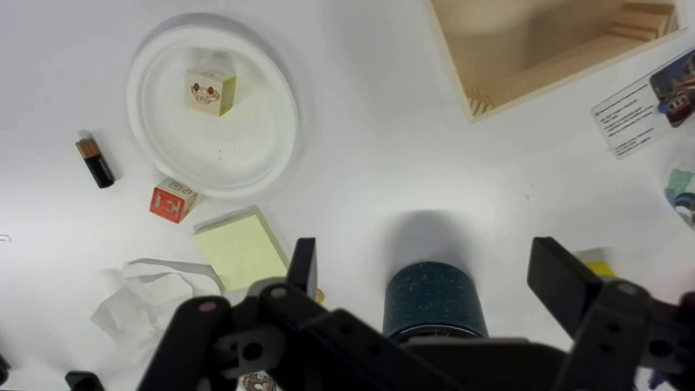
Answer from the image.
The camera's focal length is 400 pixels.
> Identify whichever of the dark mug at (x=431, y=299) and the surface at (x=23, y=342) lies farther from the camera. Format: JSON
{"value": "surface at (x=23, y=342)"}
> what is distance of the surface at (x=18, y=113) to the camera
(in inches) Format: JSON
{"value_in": 14.8}
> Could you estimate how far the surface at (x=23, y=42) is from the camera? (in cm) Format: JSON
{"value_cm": 34.4}
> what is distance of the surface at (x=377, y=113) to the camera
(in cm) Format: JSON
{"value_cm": 33.5}
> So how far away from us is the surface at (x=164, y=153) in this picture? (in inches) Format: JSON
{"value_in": 14.4}
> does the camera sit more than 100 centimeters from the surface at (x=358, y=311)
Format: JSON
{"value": false}
